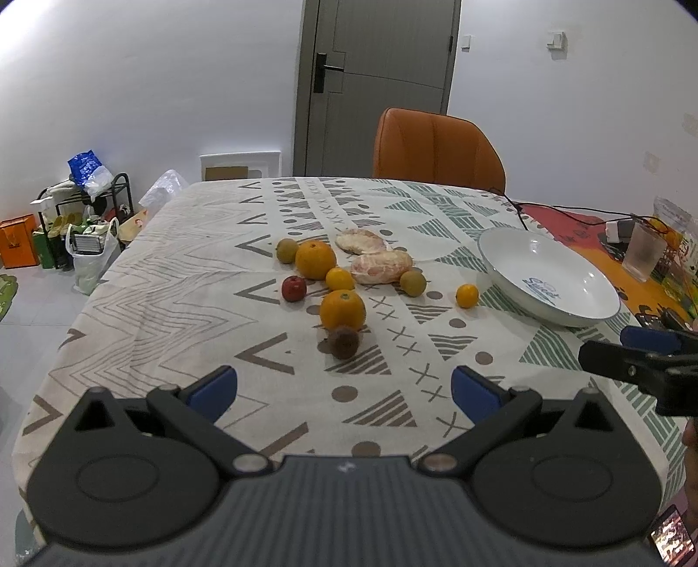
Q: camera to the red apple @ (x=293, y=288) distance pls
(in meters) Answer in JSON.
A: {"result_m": 0.291}
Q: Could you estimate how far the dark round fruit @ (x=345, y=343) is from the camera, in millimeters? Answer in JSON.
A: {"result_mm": 238}
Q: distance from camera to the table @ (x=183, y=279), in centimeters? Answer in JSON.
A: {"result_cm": 30.5}
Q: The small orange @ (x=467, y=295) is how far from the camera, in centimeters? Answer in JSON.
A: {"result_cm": 30.6}
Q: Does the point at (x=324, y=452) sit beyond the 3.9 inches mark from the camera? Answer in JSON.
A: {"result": true}
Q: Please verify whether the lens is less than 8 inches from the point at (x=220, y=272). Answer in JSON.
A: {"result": false}
